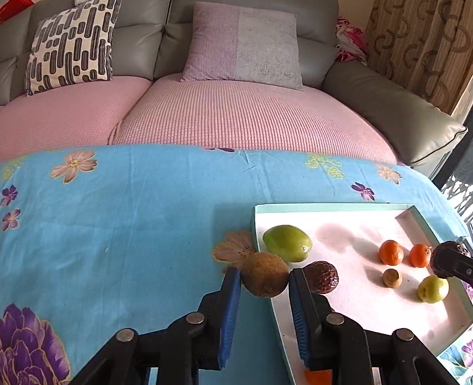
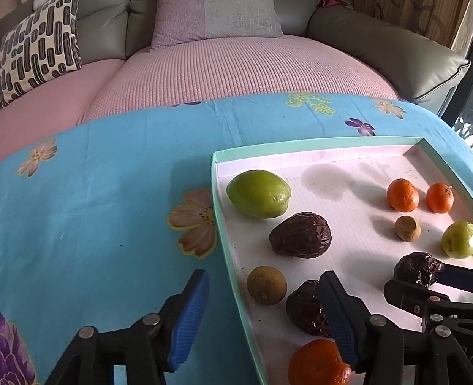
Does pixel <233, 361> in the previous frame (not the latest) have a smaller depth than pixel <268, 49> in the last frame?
yep
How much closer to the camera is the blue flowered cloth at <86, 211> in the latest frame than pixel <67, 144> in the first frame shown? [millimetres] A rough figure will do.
188
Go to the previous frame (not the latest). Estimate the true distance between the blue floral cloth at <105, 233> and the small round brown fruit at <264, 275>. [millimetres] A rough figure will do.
211
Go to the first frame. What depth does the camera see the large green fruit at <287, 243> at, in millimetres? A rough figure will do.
226
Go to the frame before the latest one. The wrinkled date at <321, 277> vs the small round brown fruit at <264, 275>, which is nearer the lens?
small round brown fruit
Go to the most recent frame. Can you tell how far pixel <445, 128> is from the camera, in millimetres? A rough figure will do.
329
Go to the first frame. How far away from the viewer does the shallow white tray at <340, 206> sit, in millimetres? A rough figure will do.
288
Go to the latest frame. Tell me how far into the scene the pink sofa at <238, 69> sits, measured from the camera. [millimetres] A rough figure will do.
413
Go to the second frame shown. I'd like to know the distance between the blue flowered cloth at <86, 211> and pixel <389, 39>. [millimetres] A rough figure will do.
795
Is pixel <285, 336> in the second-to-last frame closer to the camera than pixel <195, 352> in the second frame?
nope
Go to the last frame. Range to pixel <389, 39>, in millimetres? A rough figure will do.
465
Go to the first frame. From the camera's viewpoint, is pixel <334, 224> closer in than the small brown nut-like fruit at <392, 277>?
nope
